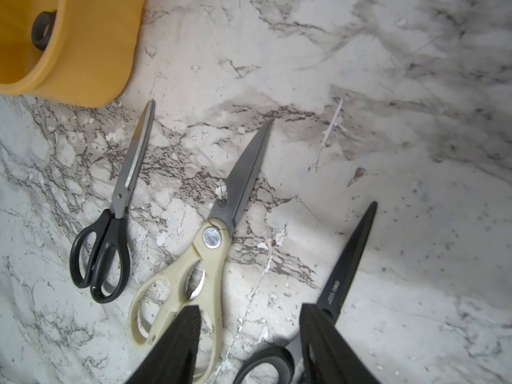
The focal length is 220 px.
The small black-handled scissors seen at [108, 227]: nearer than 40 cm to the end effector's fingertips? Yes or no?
Yes

